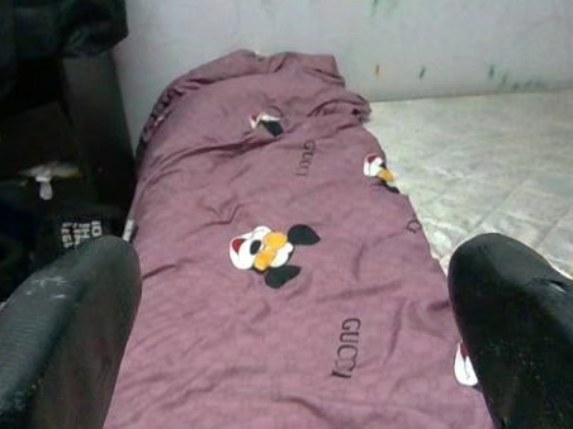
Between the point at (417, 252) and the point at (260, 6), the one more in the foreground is the point at (417, 252).
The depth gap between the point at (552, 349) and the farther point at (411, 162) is 961 millimetres.
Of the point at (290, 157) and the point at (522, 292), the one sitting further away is the point at (290, 157).
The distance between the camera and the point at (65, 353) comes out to 64 millimetres.
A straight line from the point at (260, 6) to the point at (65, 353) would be 1283 millimetres long.
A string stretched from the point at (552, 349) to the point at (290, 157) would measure 929 millimetres.
